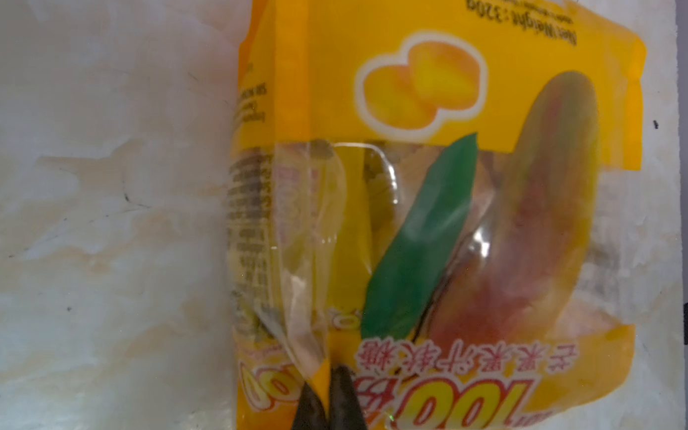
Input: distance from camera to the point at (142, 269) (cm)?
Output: 11.1
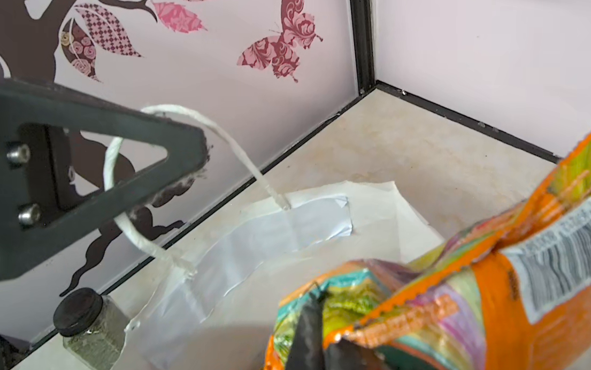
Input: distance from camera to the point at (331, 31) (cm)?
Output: 67.8
